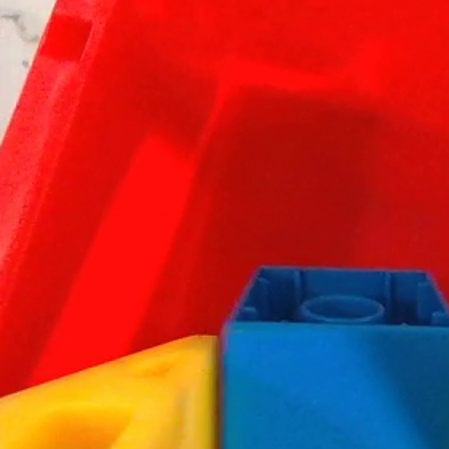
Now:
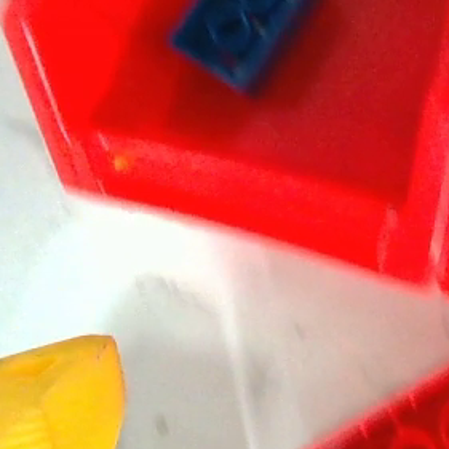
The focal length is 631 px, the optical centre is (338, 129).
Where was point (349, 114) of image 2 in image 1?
out of view
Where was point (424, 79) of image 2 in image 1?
out of view
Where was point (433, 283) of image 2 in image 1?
out of view
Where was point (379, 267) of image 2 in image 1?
out of view
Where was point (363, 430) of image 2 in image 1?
out of view
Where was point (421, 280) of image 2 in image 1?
out of view
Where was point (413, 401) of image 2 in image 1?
out of view
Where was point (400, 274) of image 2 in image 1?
out of view
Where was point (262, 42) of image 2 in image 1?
out of view
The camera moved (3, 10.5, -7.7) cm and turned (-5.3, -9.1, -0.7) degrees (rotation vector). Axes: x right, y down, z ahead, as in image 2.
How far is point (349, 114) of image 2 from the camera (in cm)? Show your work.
Match in image 1: out of view, so can't triangulate
Estimated depth: about 21.7 cm
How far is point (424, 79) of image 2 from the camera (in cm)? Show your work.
Match in image 1: out of view, so can't triangulate
Estimated depth: about 21.4 cm
